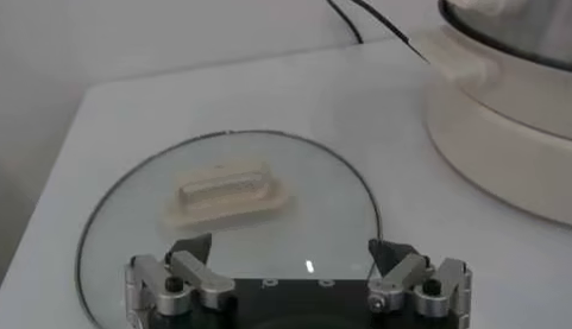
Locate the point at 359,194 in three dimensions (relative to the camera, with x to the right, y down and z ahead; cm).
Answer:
(7.2, 2.9, 38.9)

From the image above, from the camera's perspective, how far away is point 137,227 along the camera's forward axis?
0.37 m

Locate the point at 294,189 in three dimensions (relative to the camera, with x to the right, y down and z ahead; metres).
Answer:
(0.008, 0.025, 0.396)

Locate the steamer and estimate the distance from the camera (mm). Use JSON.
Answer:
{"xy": [554, 0], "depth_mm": 268}

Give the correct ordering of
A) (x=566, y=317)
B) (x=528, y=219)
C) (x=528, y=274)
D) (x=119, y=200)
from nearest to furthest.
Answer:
(x=566, y=317) < (x=528, y=274) < (x=528, y=219) < (x=119, y=200)

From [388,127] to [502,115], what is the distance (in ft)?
0.50

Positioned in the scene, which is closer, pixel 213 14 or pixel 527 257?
pixel 527 257

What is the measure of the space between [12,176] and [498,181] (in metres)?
0.75

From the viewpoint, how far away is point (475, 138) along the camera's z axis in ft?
1.20

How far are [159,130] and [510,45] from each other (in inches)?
15.40

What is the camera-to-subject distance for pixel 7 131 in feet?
2.05

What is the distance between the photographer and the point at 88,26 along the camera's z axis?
554 mm

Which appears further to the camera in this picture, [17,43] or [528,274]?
[17,43]

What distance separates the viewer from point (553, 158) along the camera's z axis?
1.046 ft

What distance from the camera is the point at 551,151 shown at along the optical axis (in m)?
0.32

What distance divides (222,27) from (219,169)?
0.34 metres

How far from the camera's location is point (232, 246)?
0.35 metres

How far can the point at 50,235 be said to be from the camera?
1.231ft
